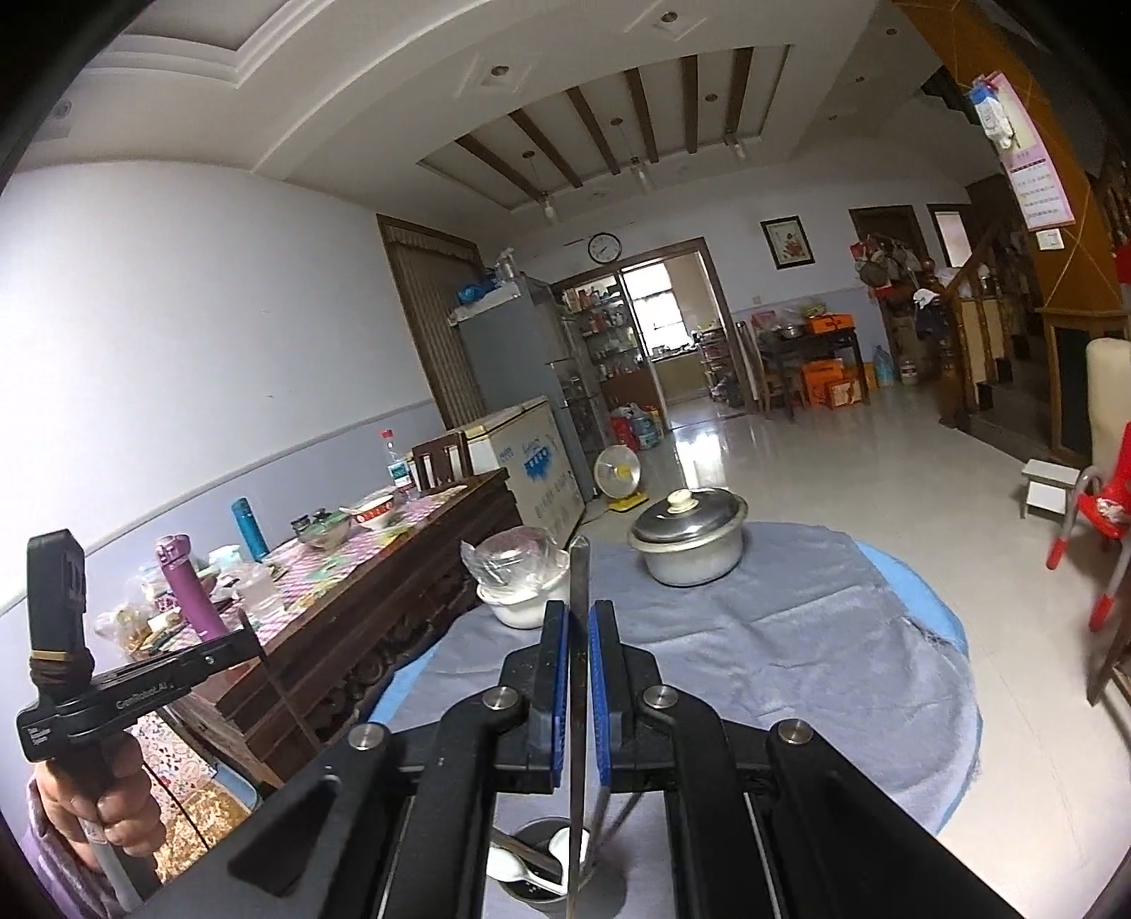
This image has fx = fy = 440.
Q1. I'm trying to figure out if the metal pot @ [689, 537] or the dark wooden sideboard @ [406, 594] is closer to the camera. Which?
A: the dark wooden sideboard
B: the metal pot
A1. B

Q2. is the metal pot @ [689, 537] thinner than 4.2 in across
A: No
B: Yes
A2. A

